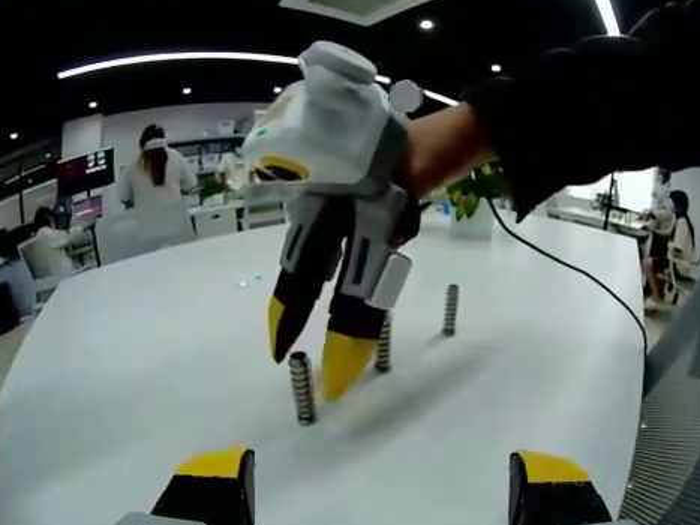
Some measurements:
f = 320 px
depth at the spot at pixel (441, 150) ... 19.1 cm
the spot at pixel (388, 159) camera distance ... 16.9 cm
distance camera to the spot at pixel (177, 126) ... 463.3 cm
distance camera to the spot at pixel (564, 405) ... 20.5 cm
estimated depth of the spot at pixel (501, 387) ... 24.2 cm
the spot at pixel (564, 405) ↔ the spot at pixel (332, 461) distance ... 19.9 cm
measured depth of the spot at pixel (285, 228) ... 114.8 cm
